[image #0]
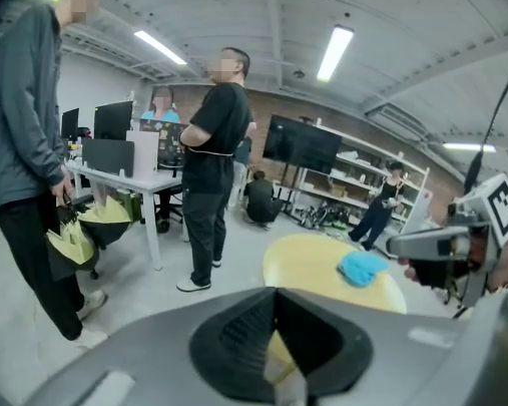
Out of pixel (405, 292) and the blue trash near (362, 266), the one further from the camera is pixel (405, 292).
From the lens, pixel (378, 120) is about 2.6 m away.
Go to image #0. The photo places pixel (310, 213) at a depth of 2.5 m.
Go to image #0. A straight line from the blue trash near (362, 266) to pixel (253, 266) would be 1.2 m long.
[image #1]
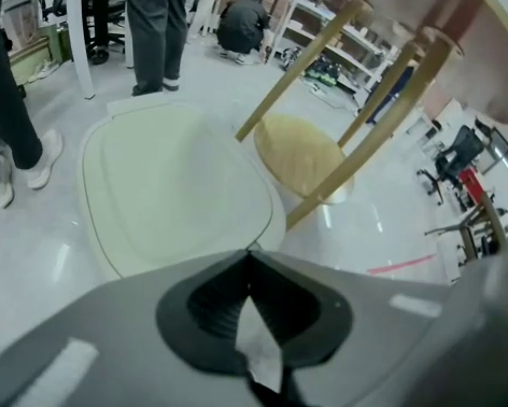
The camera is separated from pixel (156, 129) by 0.2 m.
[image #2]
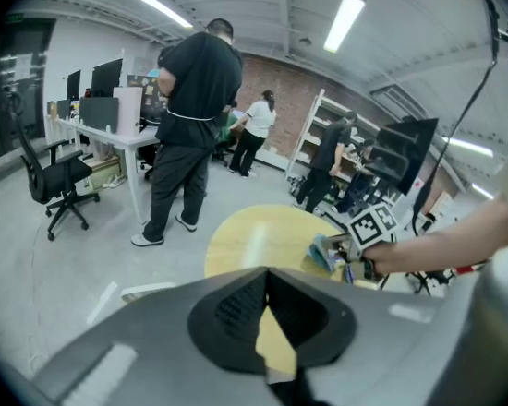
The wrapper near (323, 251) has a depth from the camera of 0.3 m.
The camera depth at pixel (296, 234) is 0.5 m.
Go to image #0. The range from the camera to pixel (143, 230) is 1.6 m.
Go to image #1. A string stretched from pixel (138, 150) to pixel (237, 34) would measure 1.7 m.
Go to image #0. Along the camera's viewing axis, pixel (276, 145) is 2.6 m out.
